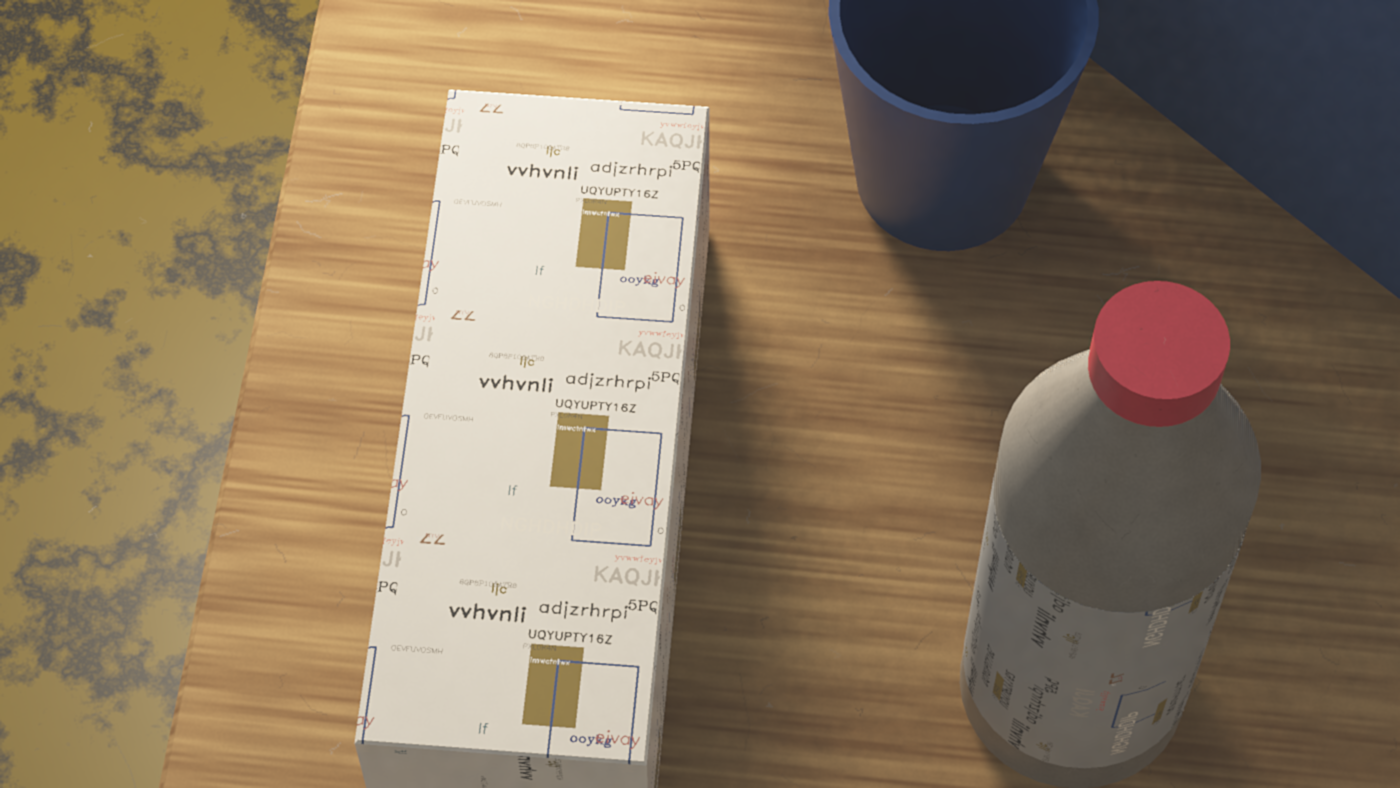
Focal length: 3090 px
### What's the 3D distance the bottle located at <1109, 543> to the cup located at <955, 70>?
about 24.9 centimetres

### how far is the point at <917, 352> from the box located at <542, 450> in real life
about 14.1 centimetres

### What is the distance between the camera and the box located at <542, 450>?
about 81.1 centimetres

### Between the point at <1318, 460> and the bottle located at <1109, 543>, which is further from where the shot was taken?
the point at <1318, 460>

